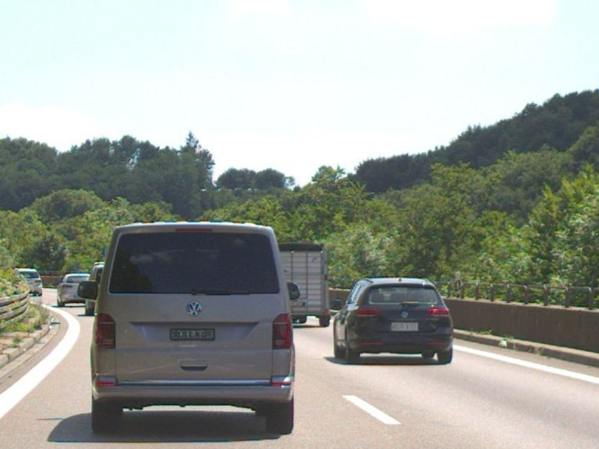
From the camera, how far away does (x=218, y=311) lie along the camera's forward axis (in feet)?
74.2

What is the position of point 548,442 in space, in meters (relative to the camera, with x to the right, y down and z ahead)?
(2.19, 1.91, 23.04)

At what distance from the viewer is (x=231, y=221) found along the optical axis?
901 inches

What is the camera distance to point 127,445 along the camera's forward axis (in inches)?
875

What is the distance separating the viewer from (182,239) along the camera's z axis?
2289 cm

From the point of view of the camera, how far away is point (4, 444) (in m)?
22.1

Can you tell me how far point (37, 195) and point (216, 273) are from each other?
51.3 ft

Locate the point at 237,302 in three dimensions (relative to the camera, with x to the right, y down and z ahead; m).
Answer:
(-0.54, 0.68, 22.76)

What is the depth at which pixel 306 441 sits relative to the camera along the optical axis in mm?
22603

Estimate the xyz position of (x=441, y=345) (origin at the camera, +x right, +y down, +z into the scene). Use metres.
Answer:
(2.35, 1.98, 43.29)

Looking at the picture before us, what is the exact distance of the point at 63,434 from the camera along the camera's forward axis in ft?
76.9

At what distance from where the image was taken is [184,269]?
74.8 feet

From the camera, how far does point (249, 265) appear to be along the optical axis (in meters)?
22.8
